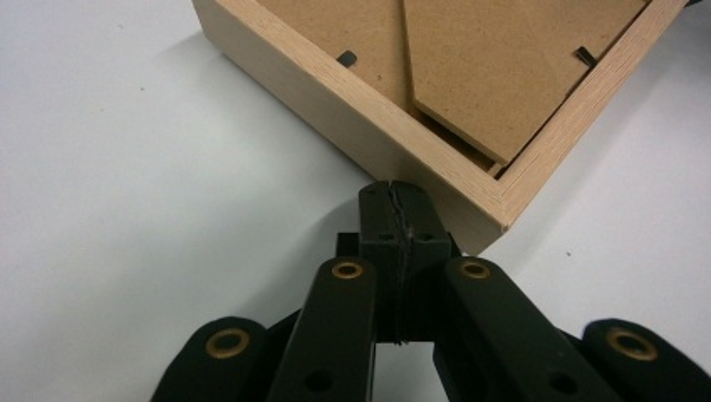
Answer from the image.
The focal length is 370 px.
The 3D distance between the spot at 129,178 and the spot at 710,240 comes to 7.5 inches.
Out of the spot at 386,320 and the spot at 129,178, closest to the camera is the spot at 386,320.
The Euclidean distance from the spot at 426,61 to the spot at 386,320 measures 3.1 inches.
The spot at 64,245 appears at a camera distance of 4.2 inches.
